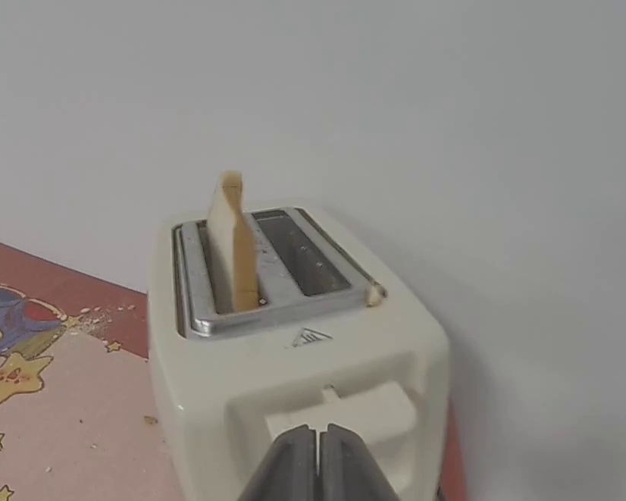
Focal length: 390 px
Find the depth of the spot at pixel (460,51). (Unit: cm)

23.5 centimeters

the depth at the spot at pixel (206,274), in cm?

21.4 centimeters

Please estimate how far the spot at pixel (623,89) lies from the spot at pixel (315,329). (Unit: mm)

243 millimeters

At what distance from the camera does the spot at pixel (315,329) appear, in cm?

16.2 centimeters

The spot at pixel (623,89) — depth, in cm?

19.7 centimeters

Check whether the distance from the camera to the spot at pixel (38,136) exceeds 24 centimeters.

yes

